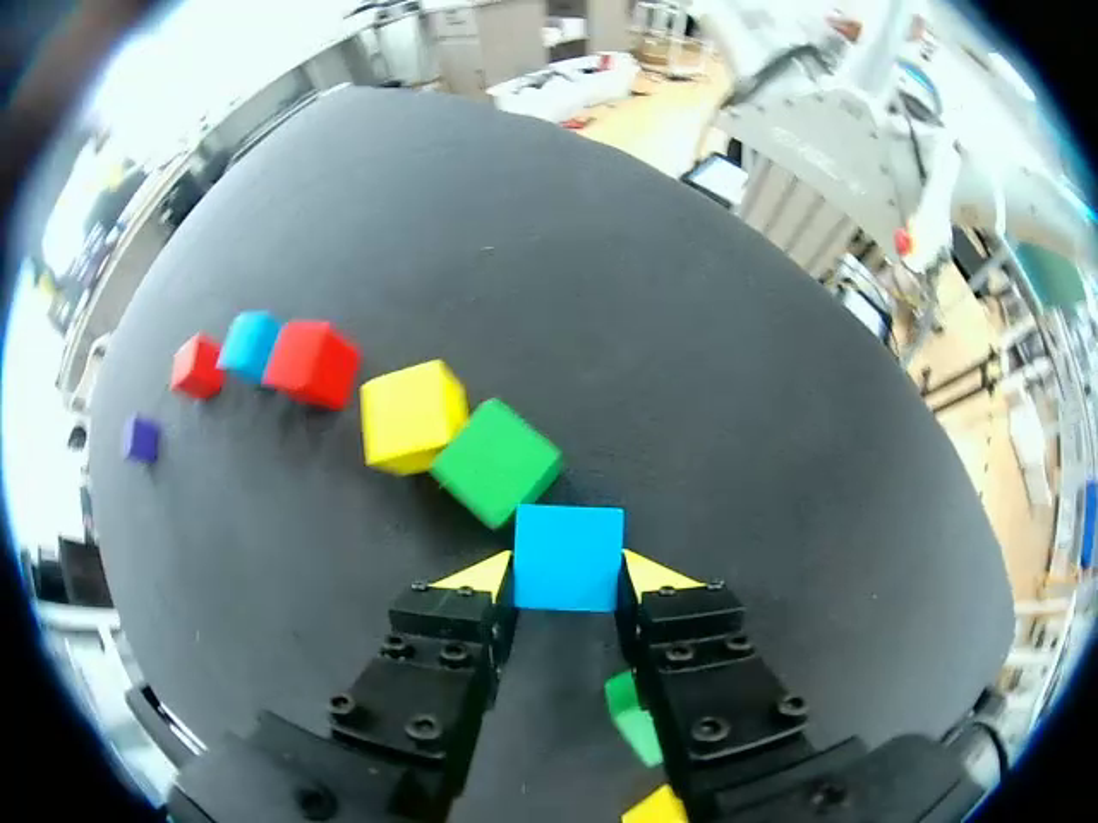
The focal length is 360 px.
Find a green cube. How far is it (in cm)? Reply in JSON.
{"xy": [498, 467], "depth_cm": 10.9}
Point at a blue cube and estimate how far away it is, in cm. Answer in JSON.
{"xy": [567, 544], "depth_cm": 9.6}
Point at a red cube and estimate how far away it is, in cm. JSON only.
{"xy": [314, 360], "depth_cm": 12.0}
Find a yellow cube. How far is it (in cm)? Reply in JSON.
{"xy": [414, 407], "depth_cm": 11.3}
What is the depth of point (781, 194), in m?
0.34
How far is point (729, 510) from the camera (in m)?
0.13
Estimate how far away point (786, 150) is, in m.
0.27
